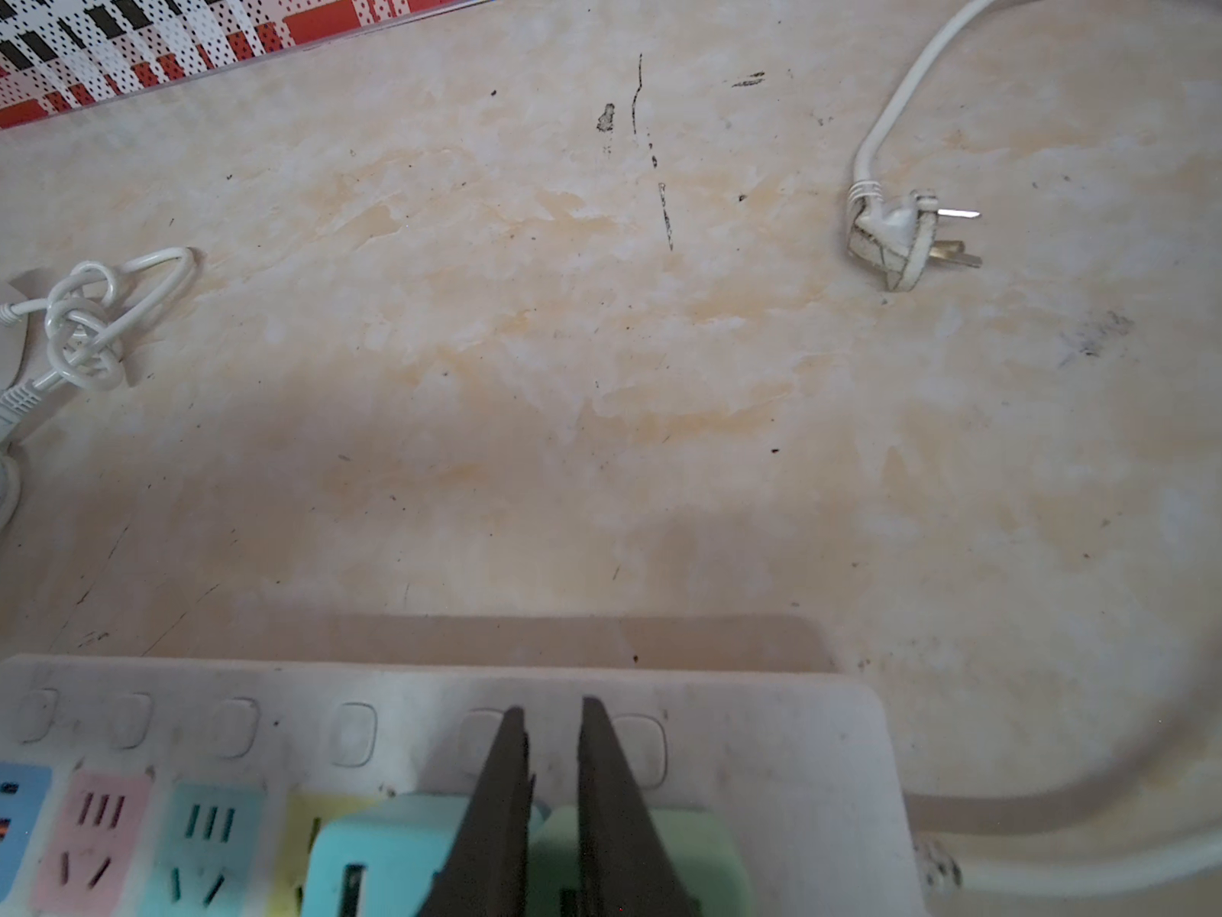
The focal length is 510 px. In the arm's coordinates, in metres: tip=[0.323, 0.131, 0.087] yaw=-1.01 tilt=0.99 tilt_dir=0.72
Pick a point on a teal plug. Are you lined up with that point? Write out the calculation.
Teal plug: pixel (382, 857)
Where the gripper would land if lowered vertically: (604, 749)
Error right in the picture: about -0.034 m
Error up in the picture: about -0.019 m
Picture right, in the arm's axes = (cos(yaw), sin(yaw)) = (cos(-1.01), sin(-1.01)) = (0.532, -0.847)
Picture up, in the arm's axes = (-sin(yaw), cos(yaw)) = (0.847, 0.532)
Move = error right * picture right + error up * picture up = -0.034 * (0.532, -0.847) + (-0.019) * (0.847, 0.532) = (-0.034, 0.019) m
New position = tip + move = (0.323, 0.131) + (-0.034, 0.019) = (0.289, 0.150) m
Length of the move = sqrt((-0.034)^2 + 0.019^2) = 0.039 m
Lined up (within 0.02 m)? 0.039 >= 0.02, so no
